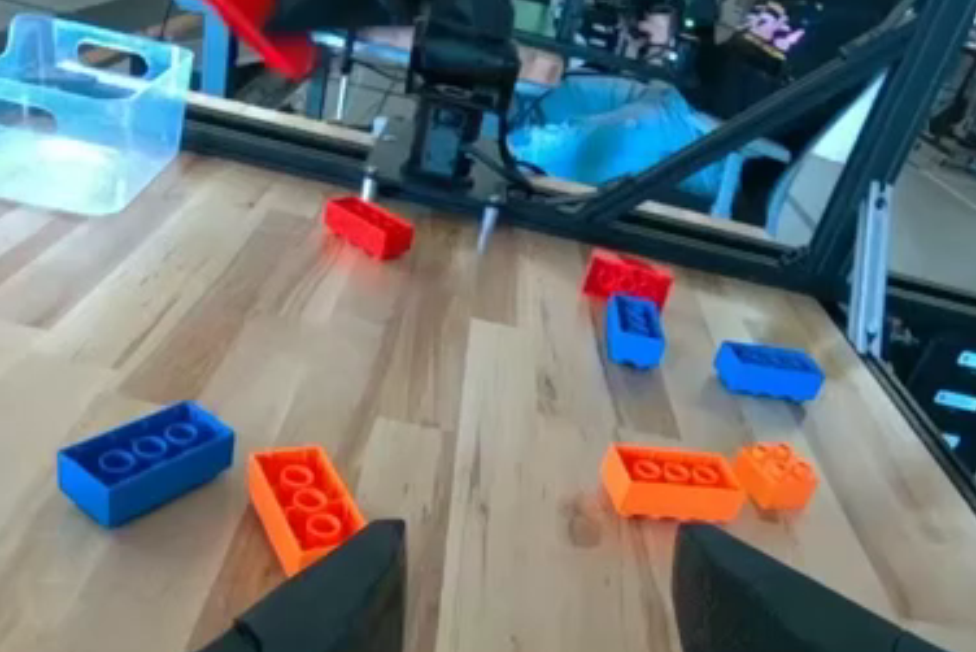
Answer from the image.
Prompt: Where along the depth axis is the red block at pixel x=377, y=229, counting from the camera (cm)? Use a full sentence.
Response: In this image, the depth of the red block at pixel x=377, y=229 is roughly 61.2 cm.

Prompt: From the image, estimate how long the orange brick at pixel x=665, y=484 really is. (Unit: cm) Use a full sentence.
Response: A ruler laid along the orange brick at pixel x=665, y=484 would read about 7.2 cm.

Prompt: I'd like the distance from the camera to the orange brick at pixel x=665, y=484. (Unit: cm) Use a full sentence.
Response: Looking through the camera, the orange brick at pixel x=665, y=484 is about 41.9 cm away.

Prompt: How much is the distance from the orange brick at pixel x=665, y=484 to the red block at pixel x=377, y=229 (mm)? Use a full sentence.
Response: The segment joining the orange brick at pixel x=665, y=484 and the red block at pixel x=377, y=229 has a length of 306 mm.

